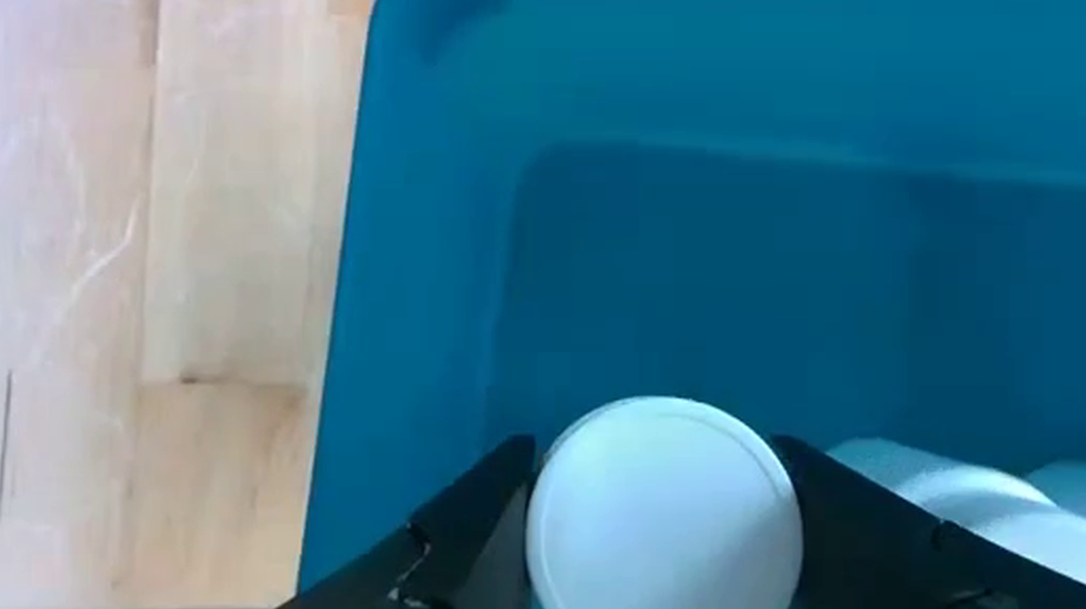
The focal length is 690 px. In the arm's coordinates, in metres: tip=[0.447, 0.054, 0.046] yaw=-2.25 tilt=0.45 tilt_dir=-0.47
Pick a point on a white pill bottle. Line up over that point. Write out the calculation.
White pill bottle: at (665, 536)
Spot straight below the gripper: (665, 475)
Error right in the image ≈ 0.001 m
Error up in the image ≈ -0.006 m
Image right, in the arm's axes = (cos(yaw), sin(yaw)) = (cos(-2.25), sin(-2.25)) = (-0.628, -0.778)
Image up, in the arm's axes = (-sin(yaw), cos(yaw)) = (0.778, -0.628)
Move = error right × image right + error up × image up = 0.001 × (-0.628, -0.778) + (-0.006) × (0.778, -0.628) = (-0.005, 0.003) m
Goal = tip + move = (0.447, 0.054) + (-0.005, 0.003) = (0.442, 0.057) m
Distance to move = √((-0.005)² + 0.003²) = 0.006 m
Lined up already (within 0.02 m)? 0.006 < 0.02, so yes
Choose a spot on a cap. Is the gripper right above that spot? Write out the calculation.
Cap: at (555, 542)
Spot straight below the gripper: (665, 475)
Error right in the image ≈ -0.013 m
Error up in the image ≈ -0.006 m
Image right, in the arm's axes = (cos(yaw), sin(yaw)) = (cos(-2.25), sin(-2.25)) = (-0.628, -0.778)
Image up, in the arm's axes = (-sin(yaw), cos(yaw)) = (0.778, -0.628)
Move = error right × image right + error up × image up = -0.013 × (-0.628, -0.778) + (-0.006) × (0.778, -0.628) = (0.003, 0.014) m
Goal = tip + move = (0.447, 0.054) + (0.003, 0.014) = (0.450, 0.068) m
Distance to move = √(0.003² + 0.014²) = 0.014 m
Lined up (within 0.02 m)? 0.014 < 0.02, so yes
